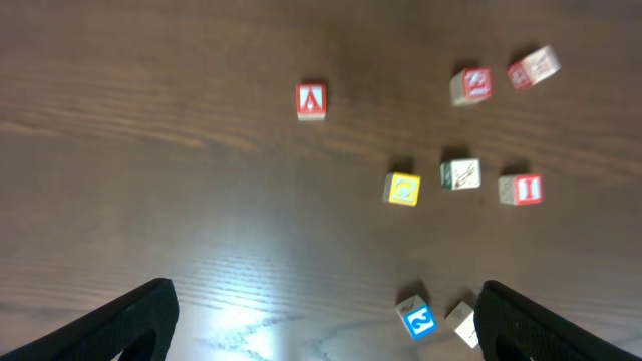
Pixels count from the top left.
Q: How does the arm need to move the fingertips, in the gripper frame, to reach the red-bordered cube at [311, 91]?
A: left 0.012 meters, up 0.007 meters and forward 0.270 meters
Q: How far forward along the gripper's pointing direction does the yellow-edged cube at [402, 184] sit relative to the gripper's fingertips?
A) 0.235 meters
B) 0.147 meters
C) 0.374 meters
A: A
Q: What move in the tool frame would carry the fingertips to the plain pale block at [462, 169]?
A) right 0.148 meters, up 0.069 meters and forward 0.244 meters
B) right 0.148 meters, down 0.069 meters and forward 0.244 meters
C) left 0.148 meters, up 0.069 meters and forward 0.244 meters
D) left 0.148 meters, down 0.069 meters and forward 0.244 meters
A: B
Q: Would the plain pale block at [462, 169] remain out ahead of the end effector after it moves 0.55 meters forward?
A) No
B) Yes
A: A
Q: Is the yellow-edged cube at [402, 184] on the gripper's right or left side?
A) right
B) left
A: A
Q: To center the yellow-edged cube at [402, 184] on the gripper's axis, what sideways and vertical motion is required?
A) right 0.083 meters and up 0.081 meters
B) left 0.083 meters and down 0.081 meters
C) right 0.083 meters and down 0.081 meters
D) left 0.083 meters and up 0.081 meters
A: C
